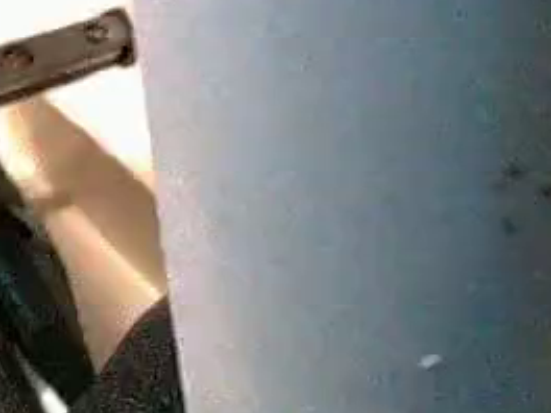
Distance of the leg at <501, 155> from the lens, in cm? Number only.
4.3

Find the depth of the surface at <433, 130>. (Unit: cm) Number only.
4.3

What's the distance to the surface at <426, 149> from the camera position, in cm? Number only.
4.4

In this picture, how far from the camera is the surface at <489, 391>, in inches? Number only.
2.0

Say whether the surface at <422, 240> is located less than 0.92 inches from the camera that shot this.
No.

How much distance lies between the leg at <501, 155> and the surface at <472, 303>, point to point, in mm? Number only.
10

